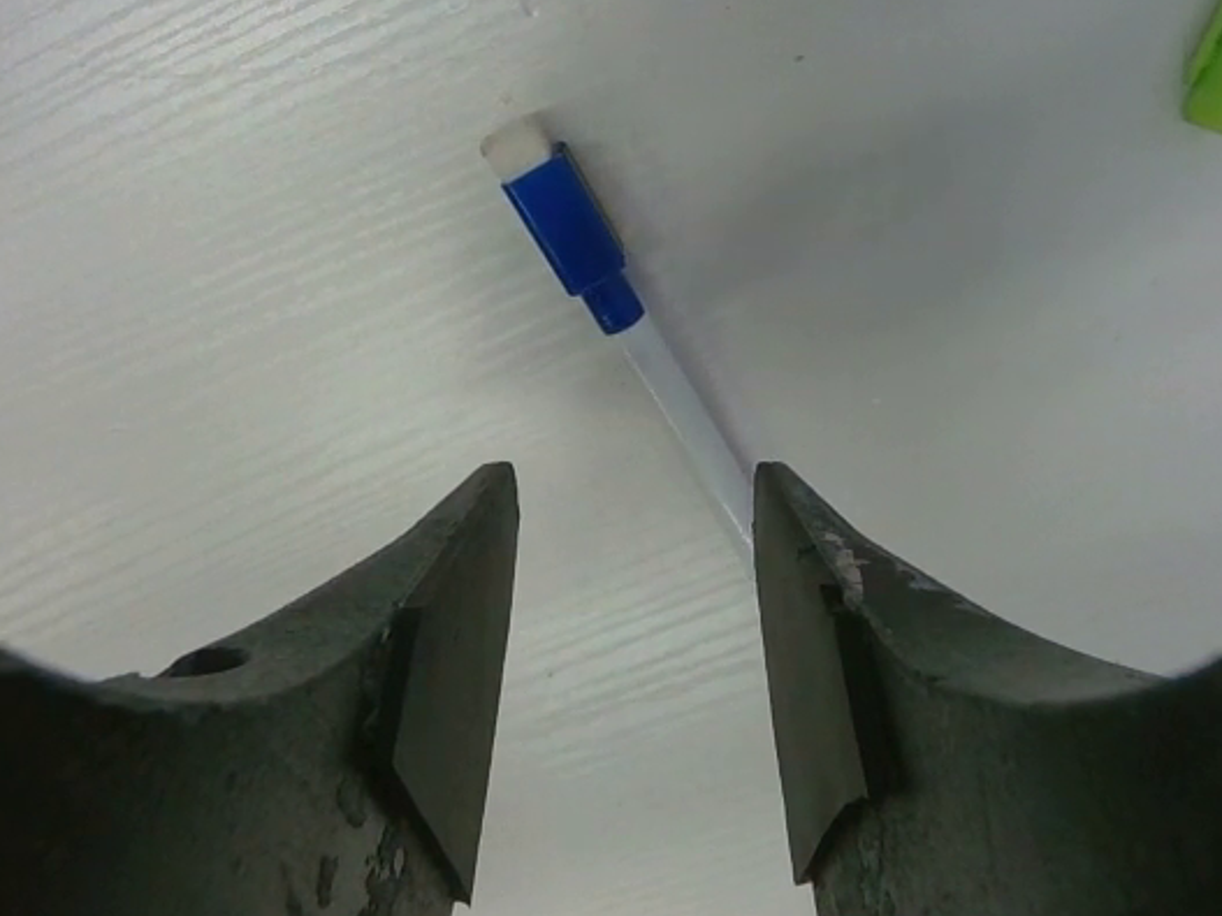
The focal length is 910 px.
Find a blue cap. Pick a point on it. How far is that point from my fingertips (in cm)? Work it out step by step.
Where the fingertips would meet: at (630, 486), depth ≈ 14.9 cm
Blue cap: at (550, 198), depth ≈ 15.1 cm
Ahead = object depth − fingertip depth = 15.1 − 14.9 = 0.2 cm
Right of the fingertips ≈ -1.3 cm
Down from the fingertips ≈ -4.8 cm
Straight-line distance = √(ahead² + right² + down²) = √(0.2² + (-1.3)² + (-4.8)²) = 5.0 cm
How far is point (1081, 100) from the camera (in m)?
0.16
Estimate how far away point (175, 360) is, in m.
0.17
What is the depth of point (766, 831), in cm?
22.6
